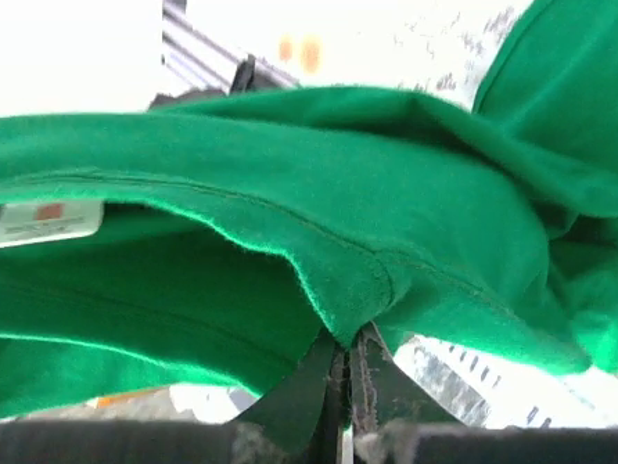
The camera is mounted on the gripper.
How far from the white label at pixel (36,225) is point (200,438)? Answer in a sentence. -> A straight line from point (200,438) to the white label at pixel (36,225) would be 0.160 m long.
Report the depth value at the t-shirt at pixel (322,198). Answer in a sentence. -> The range from the camera to the t-shirt at pixel (322,198) is 0.149 m.
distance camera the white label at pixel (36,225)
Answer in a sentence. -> By my estimate, the white label at pixel (36,225) is 0.174 m from the camera.
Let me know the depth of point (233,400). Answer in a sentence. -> Seen from the camera, point (233,400) lies at a depth of 0.770 m.
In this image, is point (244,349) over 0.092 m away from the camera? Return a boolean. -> True
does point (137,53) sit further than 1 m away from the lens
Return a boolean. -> False
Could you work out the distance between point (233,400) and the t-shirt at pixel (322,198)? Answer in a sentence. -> Going straight from point (233,400) to the t-shirt at pixel (322,198) covers 0.678 m.
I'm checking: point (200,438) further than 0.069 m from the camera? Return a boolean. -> False
